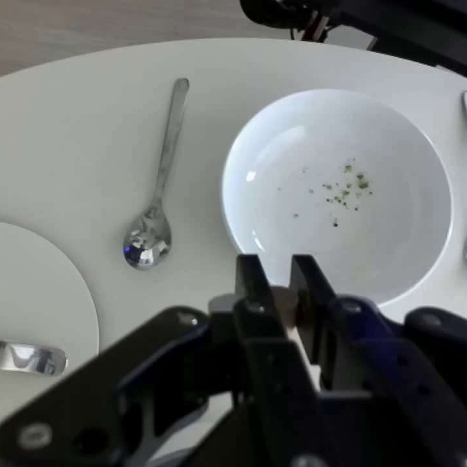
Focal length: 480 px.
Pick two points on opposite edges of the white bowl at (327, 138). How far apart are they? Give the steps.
Physical span ≈ 17.8 cm
Edge pixels: (224, 171), (452, 213)
Span in pixels = √((452 - 224)² + (213 - 171)²) = 232 px
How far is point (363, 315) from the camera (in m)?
0.123
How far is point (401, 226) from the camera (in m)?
0.393
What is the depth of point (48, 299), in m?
0.386
